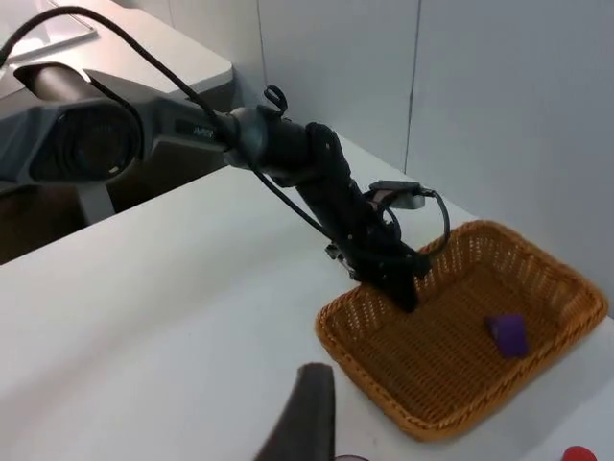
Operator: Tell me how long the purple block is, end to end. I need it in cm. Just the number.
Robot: 4.9
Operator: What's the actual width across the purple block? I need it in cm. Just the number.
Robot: 3.5
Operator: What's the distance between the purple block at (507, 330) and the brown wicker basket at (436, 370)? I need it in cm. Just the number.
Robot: 9.5
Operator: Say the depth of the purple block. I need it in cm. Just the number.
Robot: 67.8
